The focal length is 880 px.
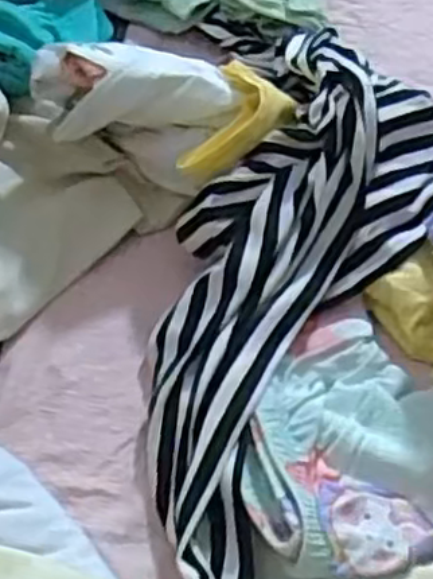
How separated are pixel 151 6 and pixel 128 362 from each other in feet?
1.166

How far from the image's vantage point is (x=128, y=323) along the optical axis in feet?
1.954

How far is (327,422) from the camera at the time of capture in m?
0.532

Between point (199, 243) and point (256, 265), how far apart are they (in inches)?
1.86

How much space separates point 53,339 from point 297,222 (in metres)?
0.176

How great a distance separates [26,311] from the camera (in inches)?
22.82

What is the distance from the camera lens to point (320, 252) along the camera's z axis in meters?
0.579

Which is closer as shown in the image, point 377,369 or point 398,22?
point 377,369

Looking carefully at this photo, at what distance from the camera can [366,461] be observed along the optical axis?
51.6 centimetres

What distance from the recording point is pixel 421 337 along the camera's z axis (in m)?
0.578

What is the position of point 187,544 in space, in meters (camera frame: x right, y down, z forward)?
(-0.015, 0.130, 0.486)

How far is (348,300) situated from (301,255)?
0.053 m

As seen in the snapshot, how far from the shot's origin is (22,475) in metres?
0.523

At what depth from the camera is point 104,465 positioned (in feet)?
1.784

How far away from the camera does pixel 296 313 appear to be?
571 mm

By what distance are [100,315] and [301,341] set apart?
0.135 m

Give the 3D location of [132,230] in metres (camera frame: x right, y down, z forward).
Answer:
(-0.061, -0.043, 0.644)

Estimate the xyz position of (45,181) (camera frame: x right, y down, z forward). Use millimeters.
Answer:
(-124, -79, 632)

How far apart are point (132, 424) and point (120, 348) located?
0.053m
